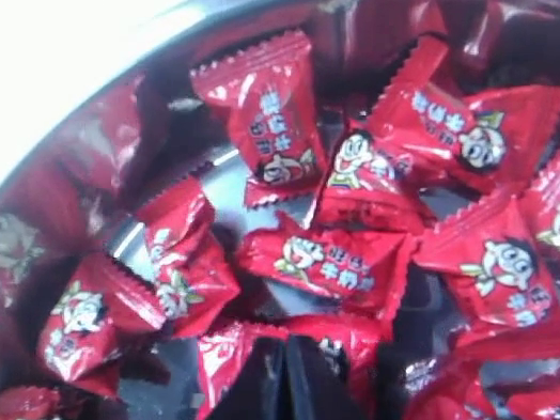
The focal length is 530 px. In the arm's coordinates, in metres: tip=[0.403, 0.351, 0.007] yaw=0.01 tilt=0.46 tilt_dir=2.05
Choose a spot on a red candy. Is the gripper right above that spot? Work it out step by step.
Red candy: pixel (338, 339)
Going straight down, the gripper lands at: (292, 367)
Gap right in the image ≈ 0.011 m
Gap up in the image ≈ 0.008 m
Image right, in the arm's axes = (cos(yaw), sin(yaw)) = (cos(0.01), sin(0.01)) = (1.000, 0.010)
Image up, in the arm's axes = (-sin(yaw), cos(yaw)) = (-0.010, 1.000)
Move = gap right * image right + gap up * image up = 0.011 * (1.000, 0.010) + 0.008 * (-0.010, 1.000) = (0.011, 0.008) m
Target = tip + move = (0.403, 0.351) + (0.011, 0.008) = (0.414, 0.359) m
Distance to move = sqrt(0.011^2 + 0.008^2) = 0.014 m
Lined up (within 0.02 m)? 0.014 < 0.02, so yes
